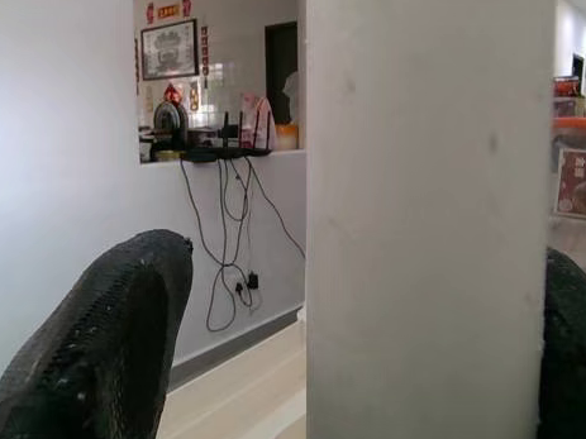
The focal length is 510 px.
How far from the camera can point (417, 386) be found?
6.4 cm

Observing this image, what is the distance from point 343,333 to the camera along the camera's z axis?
6.6 centimetres

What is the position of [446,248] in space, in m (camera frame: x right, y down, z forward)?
(0.018, 0.003, 0.061)

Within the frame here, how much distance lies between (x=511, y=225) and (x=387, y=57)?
0.081 feet

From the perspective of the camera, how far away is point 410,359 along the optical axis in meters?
0.064

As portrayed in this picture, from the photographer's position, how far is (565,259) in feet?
0.254

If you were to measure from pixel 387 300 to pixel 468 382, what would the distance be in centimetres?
1.4

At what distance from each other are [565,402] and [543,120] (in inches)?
1.36

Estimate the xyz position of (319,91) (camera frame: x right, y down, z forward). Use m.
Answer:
(0.003, -0.016, 0.062)

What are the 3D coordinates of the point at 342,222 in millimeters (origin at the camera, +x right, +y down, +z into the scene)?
(6, 0, 64)

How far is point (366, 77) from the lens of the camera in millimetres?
60

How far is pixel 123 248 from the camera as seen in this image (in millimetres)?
82

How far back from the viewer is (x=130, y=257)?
79 millimetres

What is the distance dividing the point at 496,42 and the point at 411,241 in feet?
0.082

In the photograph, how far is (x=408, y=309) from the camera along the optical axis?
0.206ft

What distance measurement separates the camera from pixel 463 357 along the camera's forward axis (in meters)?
0.063

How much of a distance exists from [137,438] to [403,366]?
3.9 centimetres
